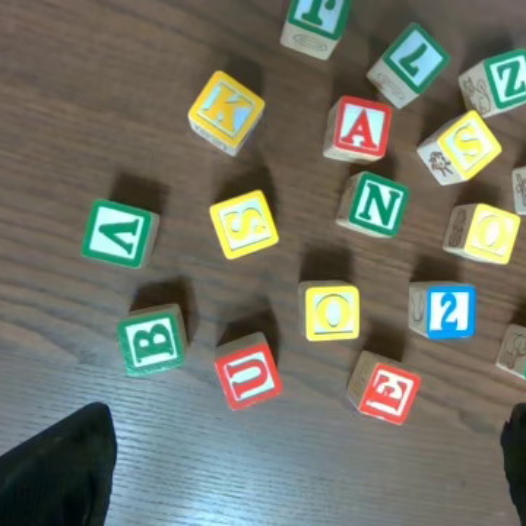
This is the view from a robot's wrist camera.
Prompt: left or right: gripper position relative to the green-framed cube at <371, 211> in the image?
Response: Left.

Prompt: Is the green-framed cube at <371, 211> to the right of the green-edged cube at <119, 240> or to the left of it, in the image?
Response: Right.

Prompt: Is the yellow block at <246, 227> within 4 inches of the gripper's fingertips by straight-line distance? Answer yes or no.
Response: No.

